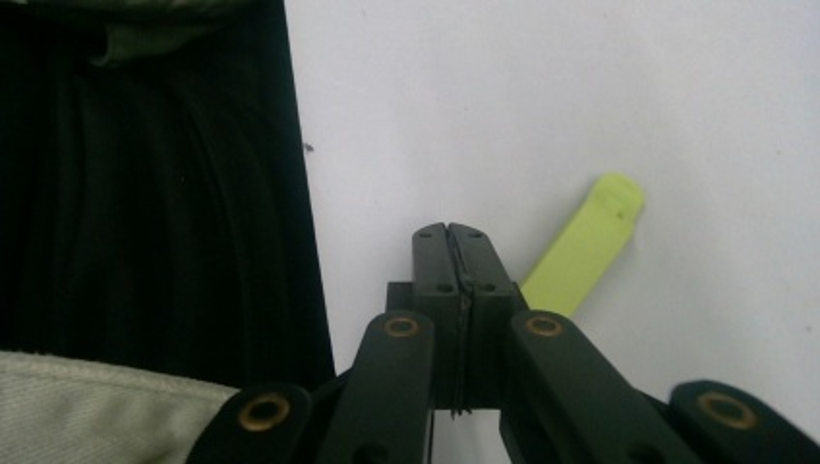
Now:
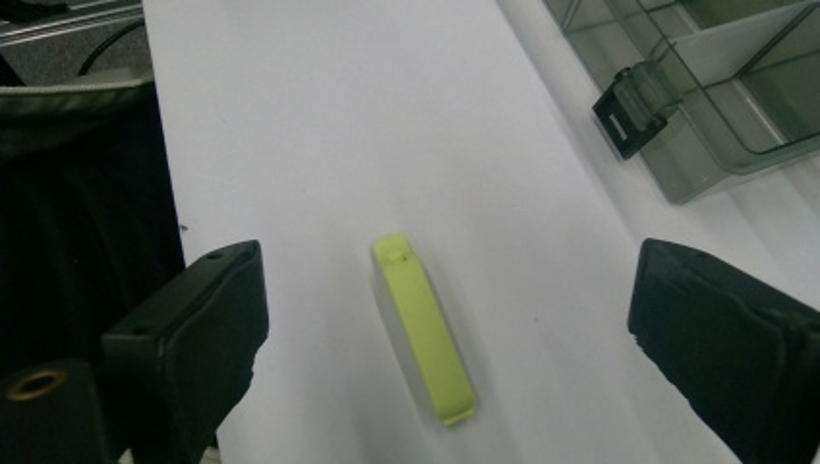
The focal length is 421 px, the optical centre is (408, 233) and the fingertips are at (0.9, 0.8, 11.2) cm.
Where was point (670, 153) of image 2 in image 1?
out of view
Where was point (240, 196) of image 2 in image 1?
[381, 110]
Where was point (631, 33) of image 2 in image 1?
out of view
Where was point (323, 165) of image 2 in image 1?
[494, 76]
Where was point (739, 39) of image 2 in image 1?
out of view
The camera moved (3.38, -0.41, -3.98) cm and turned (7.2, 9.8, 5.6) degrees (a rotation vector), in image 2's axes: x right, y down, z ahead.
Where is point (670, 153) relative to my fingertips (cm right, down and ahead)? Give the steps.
Same point in image 1: out of view, so can't triangulate
Estimated depth ≈ 15.6 cm
Right of the camera = (x − centre x) × depth / focal length = (670 − 408) × 15.6 / 421 = 9.7 cm
Down from the camera = (y − centre y) × depth / focal length = (153 − 233) × 15.6 / 421 = -3.0 cm
Offset = (right, down, depth) − fingertips = (9.7, -3.0, 15.6) − (0.9, 0.8, 11.2) = (8.8, -3.8, 4.4) cm
Between the fingers? no
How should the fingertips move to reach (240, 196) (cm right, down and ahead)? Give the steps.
Same point in image 1: (381, 110)
Lens distortion: small
Corrected for the turn = (381, 110) rotated by (-7.2, -9.8, -5.6) degrees = (300, 170)
Parallax in x = 300 − 240 = 60 px
Pixels from centre = 300 − 408 = -108 px
Depth = (focal length × move right − pixels from centre × move ahead) / parallax = (421 × 3.38 − (-108) × (-3.98)) / 60 = (1422.98 − 429.84) / 60 = 993.14 / 60 = 16.6 cm
Right of the camera = (x − centre x) × depth / focal length = (240 − 408) × 16.6 / 421 = -6.6 cm
Down from the camera = (y − centre y) × depth / focal length = (196 − 233) × 16.6 / 421 = -1.5 cm
Offset = (right, down, depth) − fingertips = (-6.6, -1.5, 16.6) − (0.9, 0.8, 11.2) = (-7.5, -2.3, 5.4) cm
Between the fingers? no
